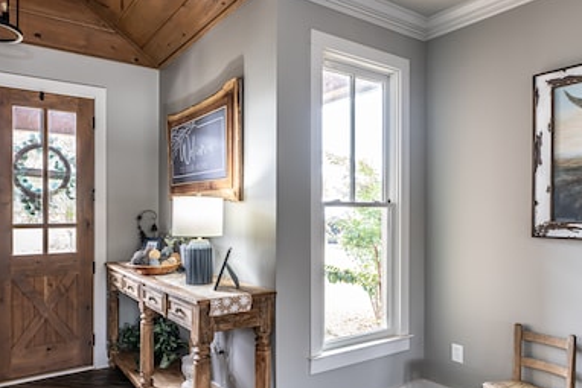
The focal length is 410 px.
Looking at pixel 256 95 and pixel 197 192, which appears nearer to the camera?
pixel 256 95

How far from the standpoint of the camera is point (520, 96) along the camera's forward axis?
2.69m

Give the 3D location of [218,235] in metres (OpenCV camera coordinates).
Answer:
(-0.48, 0.27, 2.59)

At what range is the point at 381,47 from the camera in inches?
114

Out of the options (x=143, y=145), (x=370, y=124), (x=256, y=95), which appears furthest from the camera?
(x=143, y=145)

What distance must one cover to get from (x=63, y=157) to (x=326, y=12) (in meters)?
2.30

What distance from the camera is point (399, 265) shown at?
2.95m

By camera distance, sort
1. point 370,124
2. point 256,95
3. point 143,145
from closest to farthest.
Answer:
point 256,95 < point 370,124 < point 143,145

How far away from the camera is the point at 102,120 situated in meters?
3.38

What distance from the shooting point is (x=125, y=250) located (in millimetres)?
3461

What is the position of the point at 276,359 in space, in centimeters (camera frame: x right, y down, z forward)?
(-9, 93, 223)

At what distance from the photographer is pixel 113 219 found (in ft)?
11.2

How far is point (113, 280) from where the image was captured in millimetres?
3168

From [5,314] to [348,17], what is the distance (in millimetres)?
3266

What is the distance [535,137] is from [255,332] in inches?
77.6

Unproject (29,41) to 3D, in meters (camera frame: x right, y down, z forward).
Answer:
(-2.09, -1.21, 3.09)

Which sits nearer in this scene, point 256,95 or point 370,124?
point 256,95

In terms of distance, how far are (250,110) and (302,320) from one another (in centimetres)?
129

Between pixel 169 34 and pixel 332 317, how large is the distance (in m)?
2.47

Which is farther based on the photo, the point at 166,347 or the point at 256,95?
the point at 166,347

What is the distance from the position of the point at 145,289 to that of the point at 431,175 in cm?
217

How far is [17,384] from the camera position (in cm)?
285

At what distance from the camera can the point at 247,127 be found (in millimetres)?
2503
